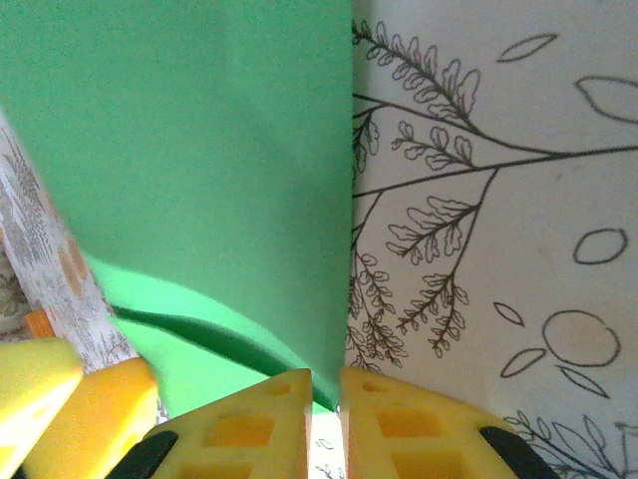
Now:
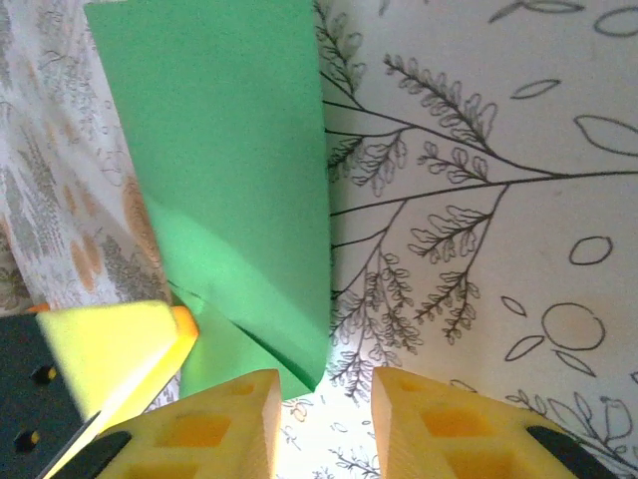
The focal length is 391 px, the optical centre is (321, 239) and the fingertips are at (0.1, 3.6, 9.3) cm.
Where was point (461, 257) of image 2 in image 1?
[445, 257]
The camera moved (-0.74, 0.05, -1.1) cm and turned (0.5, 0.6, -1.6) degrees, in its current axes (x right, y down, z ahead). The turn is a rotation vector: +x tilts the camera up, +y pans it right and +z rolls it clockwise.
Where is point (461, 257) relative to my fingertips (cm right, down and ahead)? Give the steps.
In image 1: (445, 257)
Lens distortion: small
Without the rotation = (445, 257) rotated by (-0.5, -0.6, 1.6) degrees = (440, 264)
Parallax in x = 440 - 461 = -21 px
Pixels from centre = 440 - 321 = 119 px
Depth = (focal length * move right - pixels from centre * move ahead) / parallax = (391 * (-0.74) - 119 * (-1.1)) / (-21) = (-289.34 - (-130.9)) / (-21) = -158.44 / (-21) = 7.5 cm
Right of the camera = (x - centre x) * depth / focal length = (461 - 321) * 7.5 / 391 = 2.7 cm
Down from the camera = (y - centre y) * depth / focal length = (257 - 239) * 7.5 / 391 = 0.3 cm
Offset = (right, down, depth) - fingertips = (2.7, 0.3, 7.5) - (0.1, 3.6, 9.3) = (2.6, -3.3, -1.8) cm
Between the fingers? no
